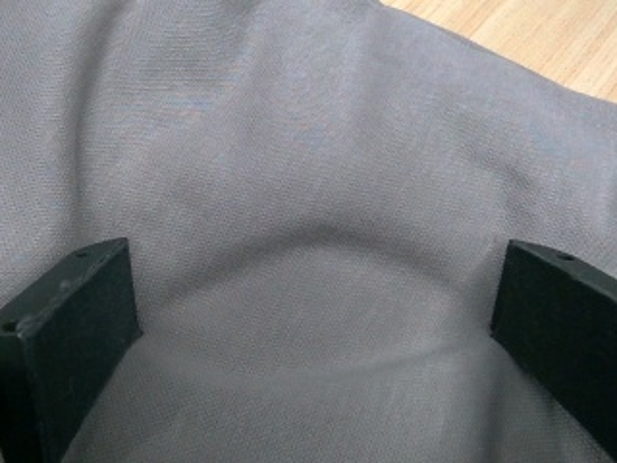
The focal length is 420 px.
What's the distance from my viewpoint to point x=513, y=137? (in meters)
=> Around 0.132 meters.
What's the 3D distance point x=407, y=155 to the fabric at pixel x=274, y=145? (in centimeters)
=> I'd say 3.9 centimeters.
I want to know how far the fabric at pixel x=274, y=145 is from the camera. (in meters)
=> 0.124 meters or so.
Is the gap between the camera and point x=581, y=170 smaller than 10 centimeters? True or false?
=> False.
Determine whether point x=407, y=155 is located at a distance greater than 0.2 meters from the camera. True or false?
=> False.
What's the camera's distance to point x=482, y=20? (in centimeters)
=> Somewhere near 16.6 centimeters.
